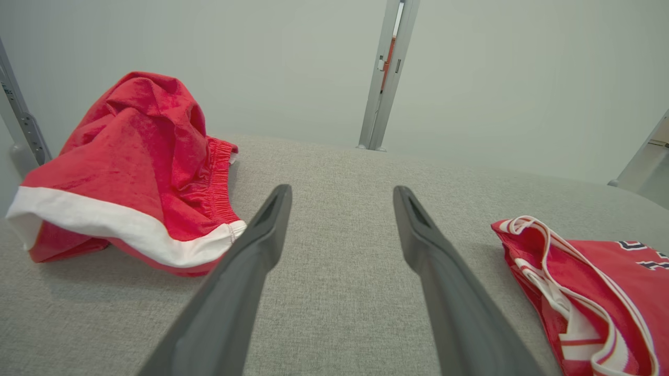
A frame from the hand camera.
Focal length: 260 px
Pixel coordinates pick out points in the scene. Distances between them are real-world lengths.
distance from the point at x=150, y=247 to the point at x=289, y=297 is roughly 10.3 cm
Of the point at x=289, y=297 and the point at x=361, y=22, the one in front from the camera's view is the point at x=289, y=297.
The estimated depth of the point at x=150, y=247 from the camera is 16.0 cm.
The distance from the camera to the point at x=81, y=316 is 16.7 cm.
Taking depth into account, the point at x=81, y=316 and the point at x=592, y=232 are 54.8 cm apart.
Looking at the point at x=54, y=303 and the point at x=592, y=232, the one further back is the point at x=592, y=232.
